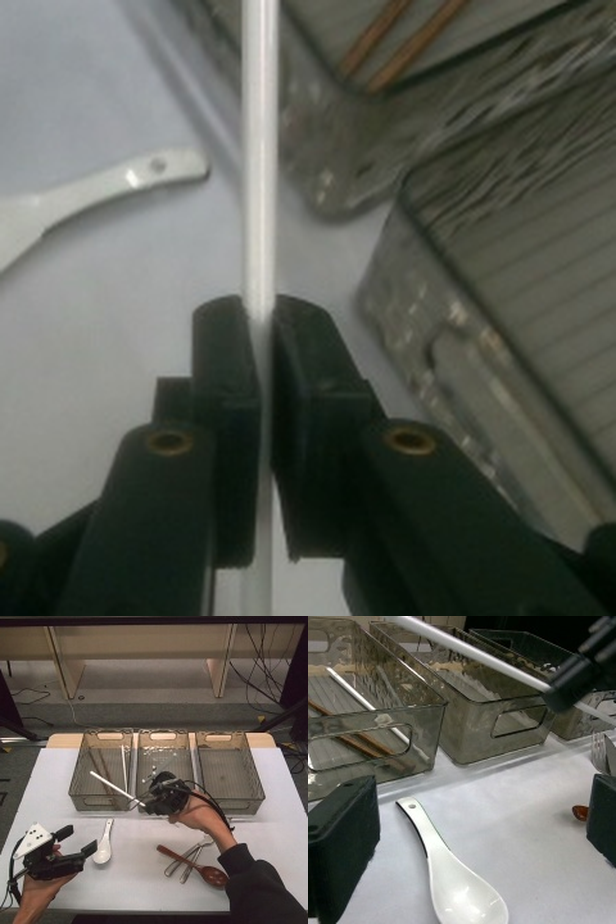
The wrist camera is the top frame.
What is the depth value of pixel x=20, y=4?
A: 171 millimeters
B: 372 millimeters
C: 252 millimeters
C: 252 millimeters
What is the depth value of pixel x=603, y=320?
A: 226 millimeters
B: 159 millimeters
A: 226 millimeters
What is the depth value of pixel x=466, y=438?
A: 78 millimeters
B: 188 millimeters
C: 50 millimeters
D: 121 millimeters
B: 188 millimeters
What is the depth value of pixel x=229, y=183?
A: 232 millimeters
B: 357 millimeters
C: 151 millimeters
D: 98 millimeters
A: 232 millimeters
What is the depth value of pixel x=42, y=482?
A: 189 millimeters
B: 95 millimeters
A: 189 millimeters
